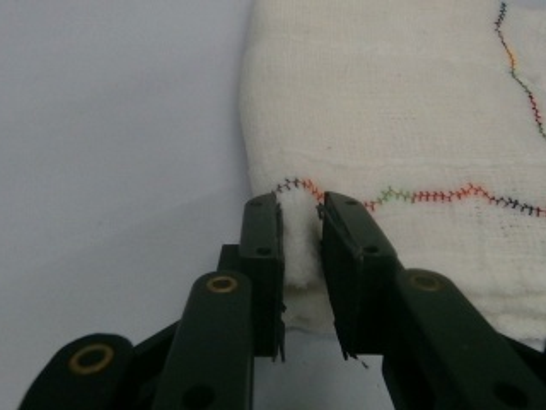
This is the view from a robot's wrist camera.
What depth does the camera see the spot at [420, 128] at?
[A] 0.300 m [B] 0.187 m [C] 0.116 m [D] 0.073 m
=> [C]
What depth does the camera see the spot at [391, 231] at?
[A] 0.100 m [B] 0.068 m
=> [A]
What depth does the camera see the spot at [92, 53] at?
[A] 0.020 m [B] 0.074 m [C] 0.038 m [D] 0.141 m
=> [D]
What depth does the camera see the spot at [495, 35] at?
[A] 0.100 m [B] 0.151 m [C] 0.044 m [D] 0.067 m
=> [B]
